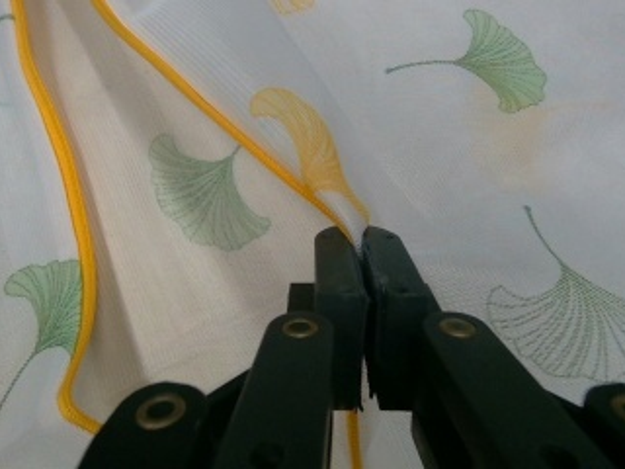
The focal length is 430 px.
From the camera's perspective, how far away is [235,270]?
153 mm

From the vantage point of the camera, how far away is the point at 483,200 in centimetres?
16.3

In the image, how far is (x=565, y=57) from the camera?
180mm

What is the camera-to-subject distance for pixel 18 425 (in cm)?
13.8

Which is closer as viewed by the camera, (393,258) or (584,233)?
(393,258)

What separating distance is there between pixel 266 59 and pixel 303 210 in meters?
0.066

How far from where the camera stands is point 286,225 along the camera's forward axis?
0.157m

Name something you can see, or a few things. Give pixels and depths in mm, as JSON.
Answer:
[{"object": "bag", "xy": [225, 196], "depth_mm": 160}]

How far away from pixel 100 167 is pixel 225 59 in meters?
0.065

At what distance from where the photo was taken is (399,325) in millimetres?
77

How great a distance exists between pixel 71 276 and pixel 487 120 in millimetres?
170

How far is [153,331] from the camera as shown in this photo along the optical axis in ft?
0.483

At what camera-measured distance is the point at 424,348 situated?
0.228 feet

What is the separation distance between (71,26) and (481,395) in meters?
0.206

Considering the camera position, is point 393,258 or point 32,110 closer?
point 393,258

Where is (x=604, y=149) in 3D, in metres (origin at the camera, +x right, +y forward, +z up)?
(0.118, 0.170, 0.035)

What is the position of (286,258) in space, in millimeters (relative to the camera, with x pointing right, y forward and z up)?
(-10, 154, -9)
